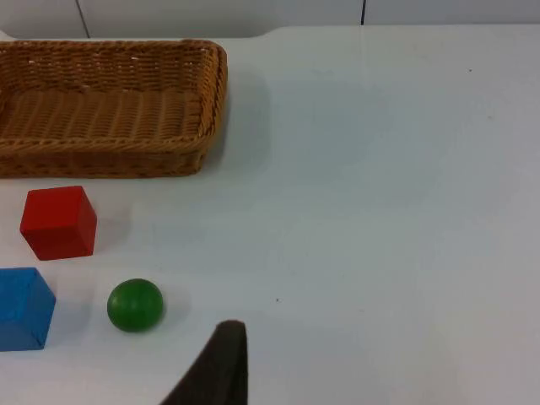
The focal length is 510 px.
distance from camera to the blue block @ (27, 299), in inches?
16.2 inches
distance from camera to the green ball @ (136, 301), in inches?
16.5 inches
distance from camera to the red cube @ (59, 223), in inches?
17.8 inches
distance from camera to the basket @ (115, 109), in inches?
24.1 inches
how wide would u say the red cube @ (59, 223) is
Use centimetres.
7.3 centimetres
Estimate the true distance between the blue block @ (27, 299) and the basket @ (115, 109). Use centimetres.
27.9 centimetres
